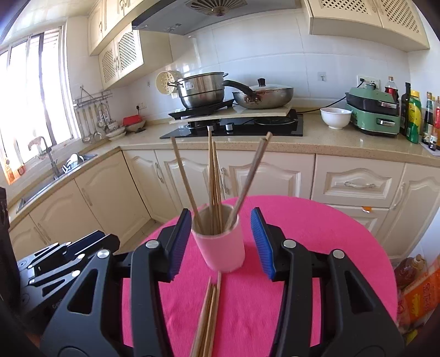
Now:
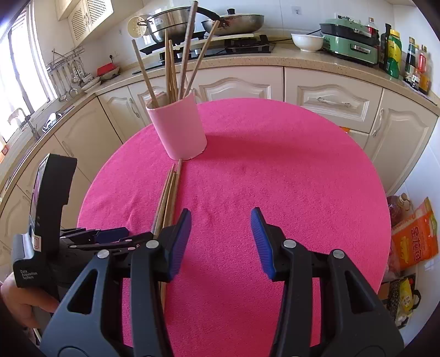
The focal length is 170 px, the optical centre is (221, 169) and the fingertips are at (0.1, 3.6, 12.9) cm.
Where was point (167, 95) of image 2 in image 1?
[209, 210]
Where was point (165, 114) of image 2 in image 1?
[211, 242]
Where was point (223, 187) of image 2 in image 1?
[261, 305]
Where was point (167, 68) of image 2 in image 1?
[210, 174]
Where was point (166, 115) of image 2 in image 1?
[212, 243]
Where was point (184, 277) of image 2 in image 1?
out of view
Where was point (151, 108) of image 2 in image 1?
[197, 232]
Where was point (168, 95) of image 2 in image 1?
[211, 212]
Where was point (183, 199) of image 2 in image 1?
[225, 314]
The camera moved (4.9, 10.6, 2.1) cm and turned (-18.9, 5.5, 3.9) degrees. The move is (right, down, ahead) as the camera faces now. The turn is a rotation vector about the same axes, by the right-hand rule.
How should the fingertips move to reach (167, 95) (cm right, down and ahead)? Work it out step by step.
Match in image 1: (209, 210)
Lens distortion: too large to triangulate
Depth ~ 26.5 cm
Right of the camera ~ -9.5 cm
Down from the camera ~ -12.9 cm
Offset = (right, down, depth) - fingertips = (-9.5, -12.9, 26.5) - (0.1, 3.6, 12.9) = (-9.6, -16.5, 13.6) cm
Between the fingers? no
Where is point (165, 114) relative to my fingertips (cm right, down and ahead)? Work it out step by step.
Match in image 1: (211, 242)
Lens distortion: too large to triangulate
Depth ~ 22.4 cm
Right of the camera ~ -8.0 cm
Down from the camera ~ -7.9 cm
Offset = (right, down, depth) - fingertips = (-8.0, -7.9, 22.4) - (0.1, 3.6, 12.9) = (-8.1, -11.5, 9.5) cm
Between the fingers? no
